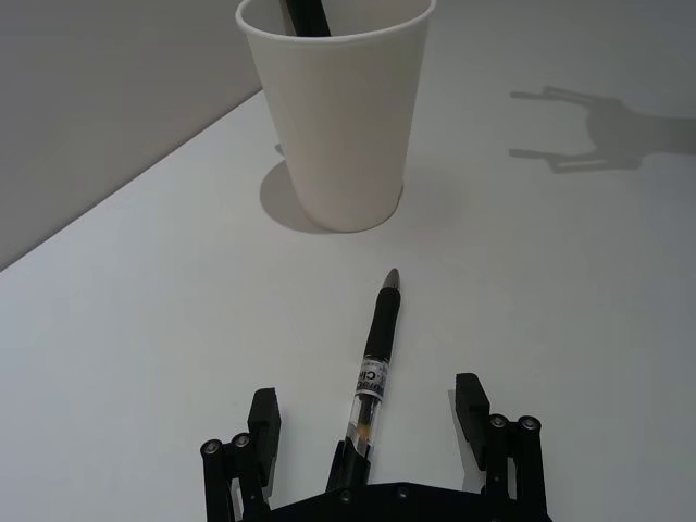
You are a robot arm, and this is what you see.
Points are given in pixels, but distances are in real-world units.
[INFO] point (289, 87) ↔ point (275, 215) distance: 101 millimetres.
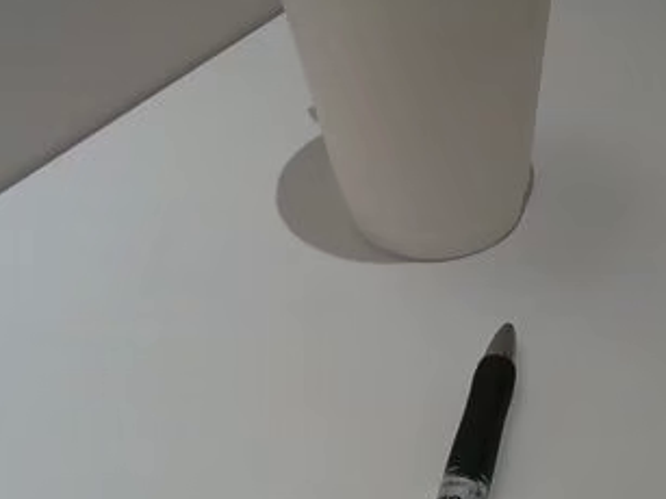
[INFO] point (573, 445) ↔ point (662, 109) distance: 171 millimetres.
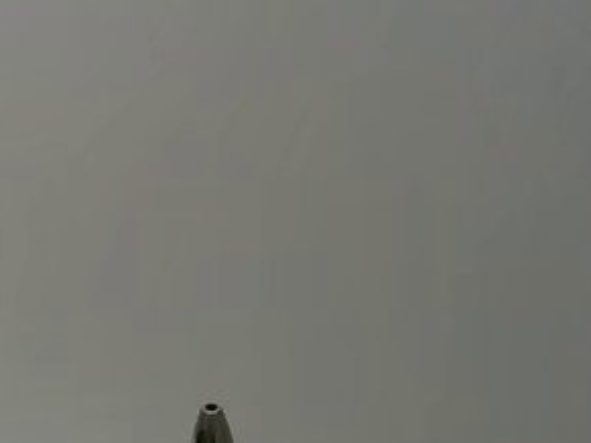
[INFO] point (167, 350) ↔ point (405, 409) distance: 135 millimetres.
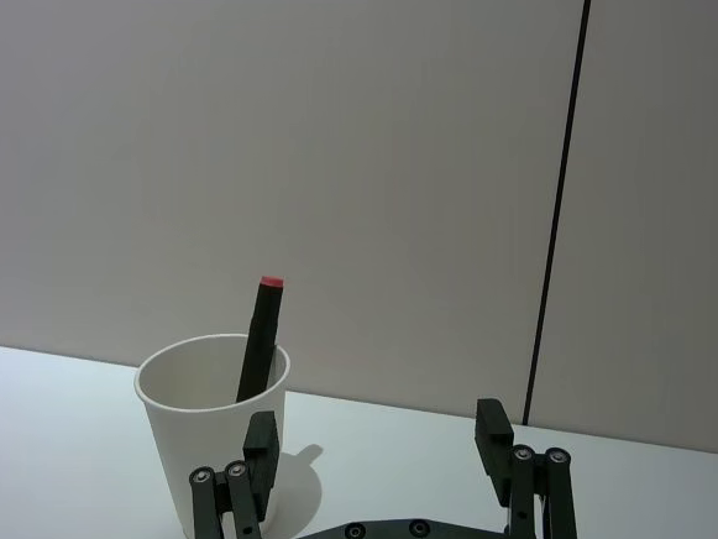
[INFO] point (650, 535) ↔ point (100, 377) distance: 490 millimetres.
